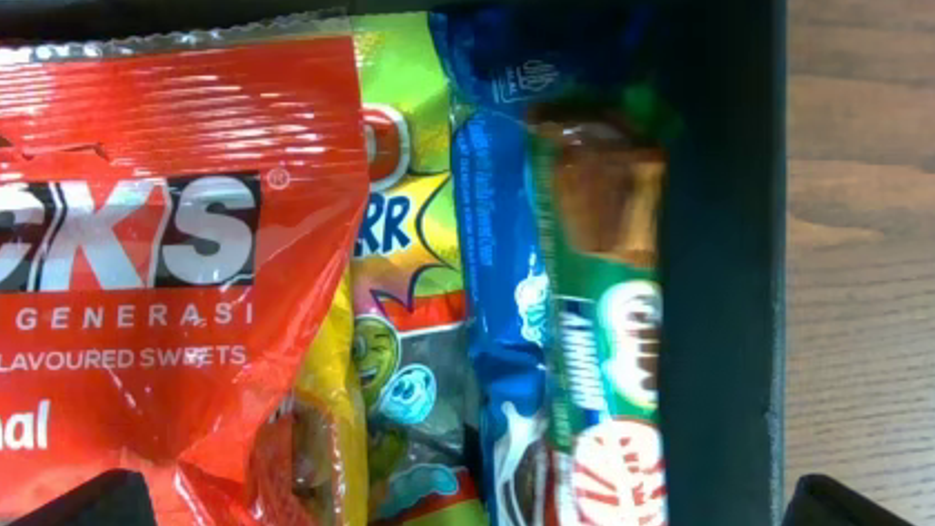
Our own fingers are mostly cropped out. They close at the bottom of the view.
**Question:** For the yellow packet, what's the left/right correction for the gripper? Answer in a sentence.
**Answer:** That's 28 millimeters to the left.

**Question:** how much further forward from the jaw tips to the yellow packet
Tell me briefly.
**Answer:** Approximately 56 millimeters.

